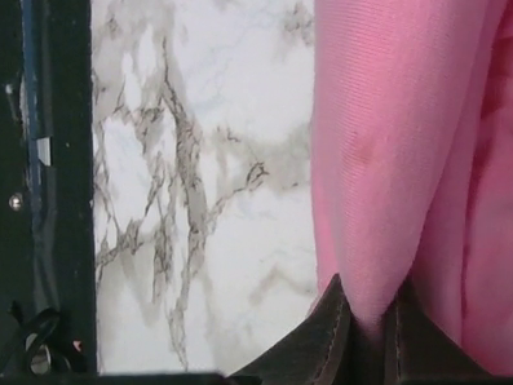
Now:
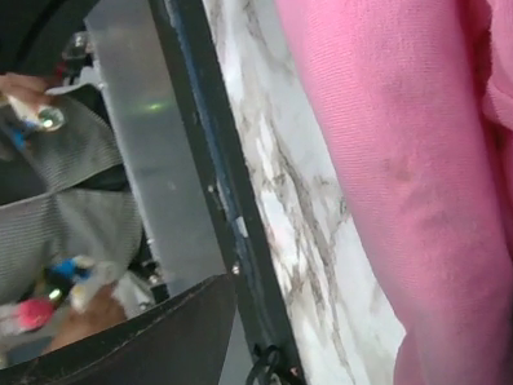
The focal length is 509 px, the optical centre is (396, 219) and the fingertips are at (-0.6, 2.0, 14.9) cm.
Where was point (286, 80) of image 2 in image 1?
[215, 3]
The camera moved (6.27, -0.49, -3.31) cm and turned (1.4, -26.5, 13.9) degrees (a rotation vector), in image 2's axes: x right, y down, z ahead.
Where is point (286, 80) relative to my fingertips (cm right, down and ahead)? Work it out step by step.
Same point in image 1: (215, 3)
Lens distortion: small
Without the rotation = (215, 3) rotated by (-1.4, 26.5, -13.9) degrees = (415, 50)
Shift in x = 415 - 286 = 129 px
Pixels from centre = 415 - 396 = 19 px
Depth = (focal length · move right - pixels from centre · move ahead) / shift = (509 · 6.27 - 19 · (-3.31)) / 129 = (3191.43 - (-62.89)) / 129 = 3254.32 / 129 = 25.2 cm
Right of the camera = (x - centre x) · depth / focal length = (286 - 396) · 25.2 / 509 = -5.4 cm
Down from the camera = (y - centre y) · depth / focal length = (80 - 219) · 25.2 / 509 = -6.9 cm
Offset = (right, down, depth) - fingertips = (-5.4, -6.9, 25.2) - (-0.6, 2.0, 14.9) = (-4.8, -8.9, 10.3) cm
Is that point where the fingertips would close? no
